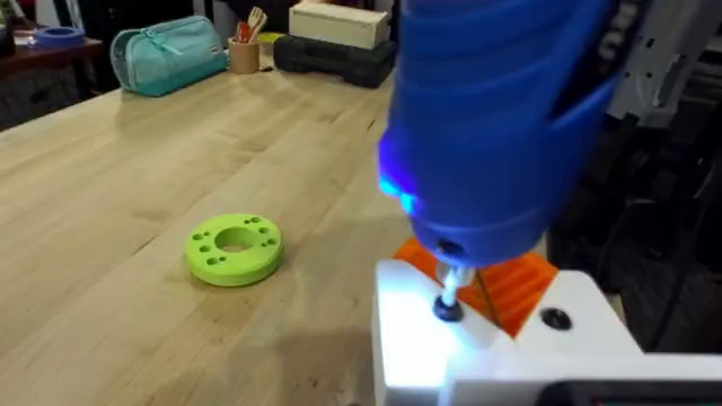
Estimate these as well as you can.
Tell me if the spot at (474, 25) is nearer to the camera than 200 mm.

Yes.

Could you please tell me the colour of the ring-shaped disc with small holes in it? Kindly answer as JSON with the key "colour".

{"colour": "lime green"}

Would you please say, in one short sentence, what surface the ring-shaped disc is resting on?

It is resting on a light wooden tabletop.

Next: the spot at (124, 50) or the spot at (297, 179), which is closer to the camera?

The spot at (297, 179).

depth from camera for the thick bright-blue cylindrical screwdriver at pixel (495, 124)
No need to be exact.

~95 mm.

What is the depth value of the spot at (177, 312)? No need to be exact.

~340 mm.

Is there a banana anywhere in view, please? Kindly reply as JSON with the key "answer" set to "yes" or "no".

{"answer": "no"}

